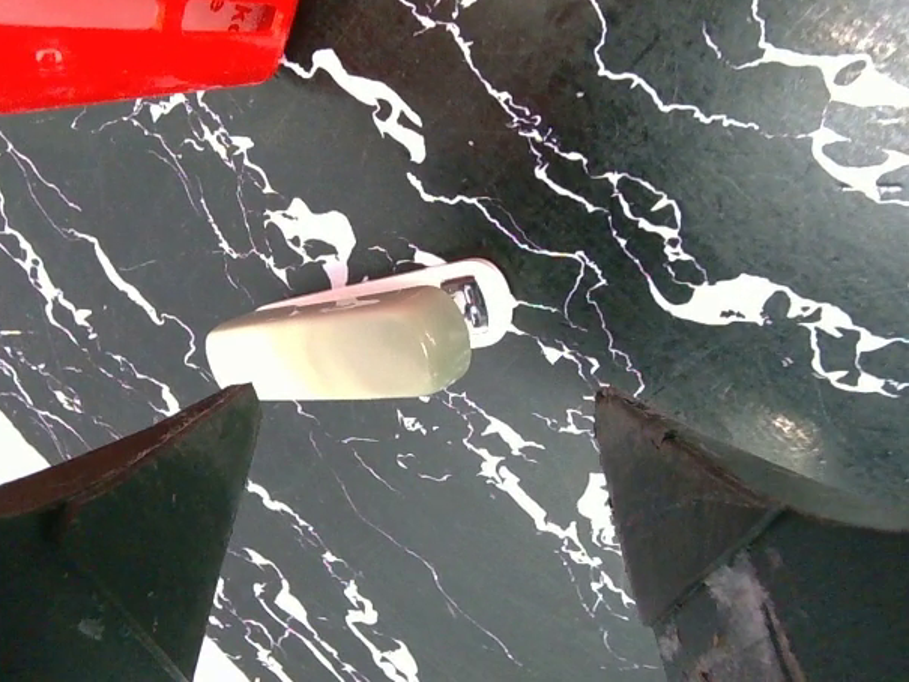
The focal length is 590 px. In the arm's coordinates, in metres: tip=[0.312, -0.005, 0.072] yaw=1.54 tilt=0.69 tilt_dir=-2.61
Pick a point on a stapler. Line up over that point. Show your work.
Stapler: at (347, 344)
Where the gripper would land: (437, 389)
Error right in the image ≈ -0.029 m
Error up in the image ≈ 0.008 m
Image right, in the arm's axes = (cos(yaw), sin(yaw)) = (cos(1.54), sin(1.54)) = (0.031, 1.000)
Image up, in the arm's axes = (-sin(yaw), cos(yaw)) = (-1.000, 0.031)
Move = error right · image right + error up · image up = -0.029 · (0.031, 1.000) + 0.008 · (-1.000, 0.031) = (-0.009, -0.029) m
Target = tip + move = (0.312, -0.005) + (-0.009, -0.029) = (0.303, -0.034) m
Distance to move = √((-0.009)² + (-0.029)²) = 0.030 m
Already lined up (within 0.02 m)? 0.030 ≥ 0.02, so no
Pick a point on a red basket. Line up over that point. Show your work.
Red basket: at (113, 21)
Where the gripper would land: (437, 389)
Error right in the image ≈ -0.065 m
Error up in the image ≈ 0.088 m
Image right, in the arm's axes = (cos(yaw), sin(yaw)) = (cos(1.54), sin(1.54)) = (0.031, 1.000)
Image up, in the arm's axes = (-sin(yaw), cos(yaw)) = (-1.000, 0.031)
Move = error right · image right + error up · image up = -0.065 · (0.031, 1.000) + 0.088 · (-1.000, 0.031) = (-0.090, -0.062) m
Target = tip + move = (0.312, -0.005) + (-0.090, -0.062) = (0.222, -0.067) m
Distance to move = √((-0.090)² + (-0.062)²) = 0.109 m
Already lined up (within 0.02 m)? 0.109 ≥ 0.02, so no
